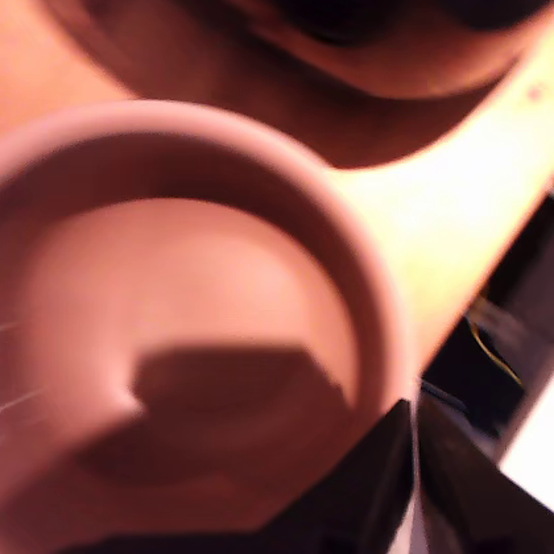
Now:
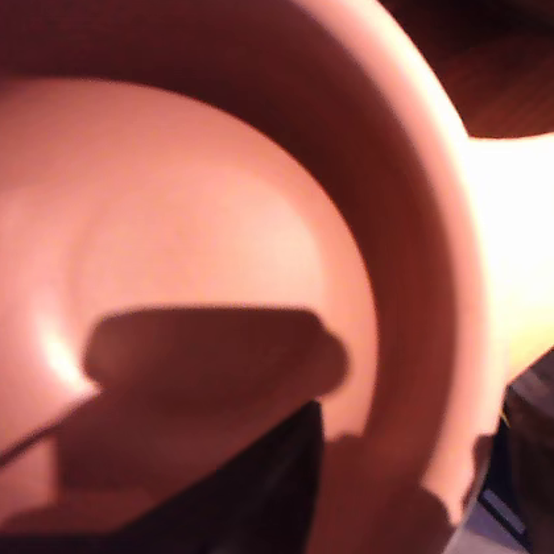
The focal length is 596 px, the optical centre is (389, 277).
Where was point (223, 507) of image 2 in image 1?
on the gripper
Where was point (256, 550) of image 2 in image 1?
on the gripper
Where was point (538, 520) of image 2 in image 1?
on the gripper
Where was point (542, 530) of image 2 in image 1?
on the gripper
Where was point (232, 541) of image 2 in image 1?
on the gripper
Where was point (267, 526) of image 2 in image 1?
on the gripper
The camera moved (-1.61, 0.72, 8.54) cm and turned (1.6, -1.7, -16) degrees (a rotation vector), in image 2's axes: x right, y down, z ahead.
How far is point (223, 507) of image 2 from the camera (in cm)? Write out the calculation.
Match in image 1: it moves with the camera, so can't triangulate
Depth by eye ≈ 8.6 cm
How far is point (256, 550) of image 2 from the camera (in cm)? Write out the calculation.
Match in image 1: it moves with the camera, so can't triangulate
Depth by eye ≈ 9.1 cm
